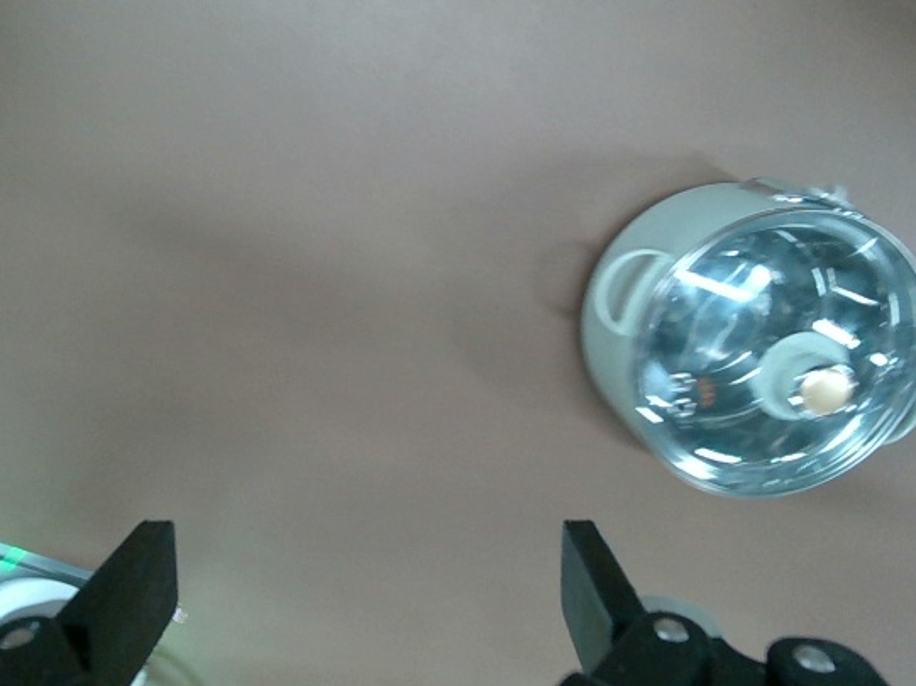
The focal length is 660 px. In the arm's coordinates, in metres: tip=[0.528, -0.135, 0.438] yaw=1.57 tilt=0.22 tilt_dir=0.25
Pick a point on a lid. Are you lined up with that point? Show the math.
Lid: pixel (784, 346)
Where the gripper would land: (371, 209)
Gap right in the image ≈ 0.293 m
Gap up in the image ≈ -0.079 m
Image right, in the arm's axes = (cos(yaw), sin(yaw)) = (cos(1.57), sin(1.57)) = (0.001, 1.000)
Image up, in the arm's axes = (-sin(yaw), cos(yaw)) = (-1.000, 0.001)
Move = gap right × image right + gap up × image up = 0.293 × (0.001, 1.000) + (-0.079) × (-1.000, 0.001) = (0.079, 0.293) m
Target = tip + move = (0.528, -0.135) + (0.079, 0.293) = (0.607, 0.158) m
Distance to move = √(0.079² + 0.293²) = 0.303 m
Lined up (within 0.02 m)? 0.303 ≥ 0.02, so no
